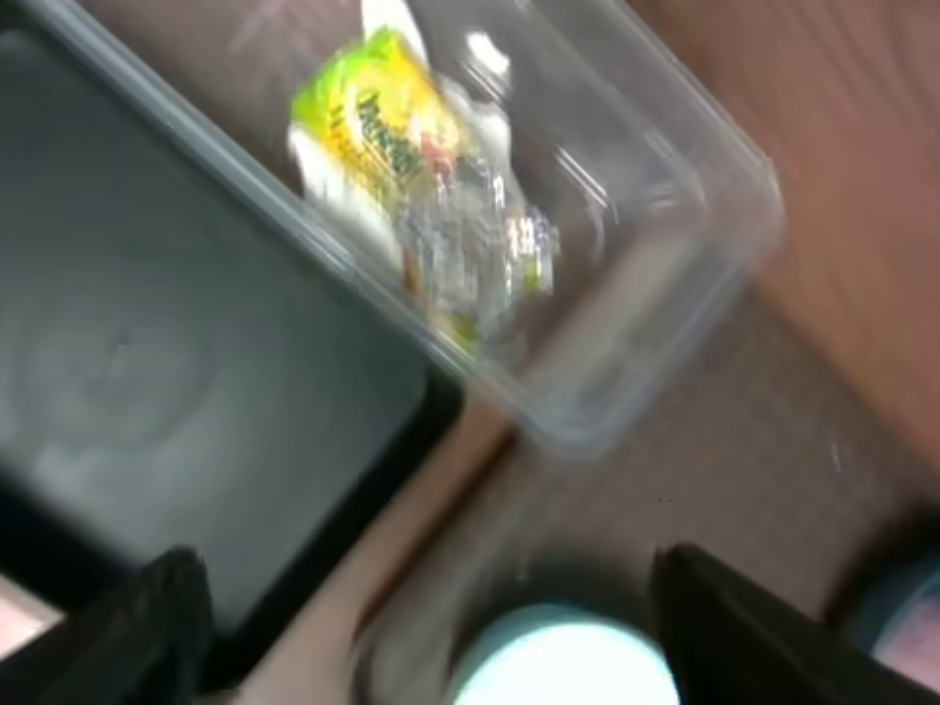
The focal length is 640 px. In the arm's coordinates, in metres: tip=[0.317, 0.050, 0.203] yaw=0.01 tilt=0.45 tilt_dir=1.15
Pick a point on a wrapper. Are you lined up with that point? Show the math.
Wrapper: at (404, 187)
Going straight down, the gripper lands at: (333, 401)
Offset right in the image ≈ 0.030 m
Offset up in the image ≈ 0.100 m
Image right, in the arm's axes = (cos(yaw), sin(yaw)) = (cos(0.01), sin(0.01)) = (1.000, 0.010)
Image up, in the arm's axes = (-sin(yaw), cos(yaw)) = (-0.010, 1.000)
Move = offset right × image right + offset up × image up = 0.030 × (1.000, 0.010) + 0.100 × (-0.010, 1.000) = (0.029, 0.100) m
Target = tip + move = (0.317, 0.050) + (0.029, 0.100) = (0.346, 0.150) m
Length of the move = √(0.029² + 0.100²) = 0.104 m
Lined up (within 0.02 m)? 0.104 ≥ 0.02, so no
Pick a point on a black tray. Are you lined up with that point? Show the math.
Black tray: at (69, 353)
Going straight down, the gripper lands at: (333, 401)
Offset right in the image ≈ -0.117 m
Offset up in the image ≈ 0.023 m
Image right, in the arm's axes = (cos(yaw), sin(yaw)) = (cos(0.01), sin(0.01)) = (1.000, 0.010)
Image up, in the arm's axes = (-sin(yaw), cos(yaw)) = (-0.010, 1.000)
Move = offset right × image right + offset up × image up = -0.117 × (1.000, 0.010) + 0.023 × (-0.010, 1.000) = (-0.117, 0.022) m
Target = tip + move = (0.317, 0.050) + (-0.117, 0.022) = (0.200, 0.072) m
Length of the move = √((-0.117)² + 0.022²) = 0.119 m
Lined up (within 0.02 m)? 0.119 ≥ 0.02, so no
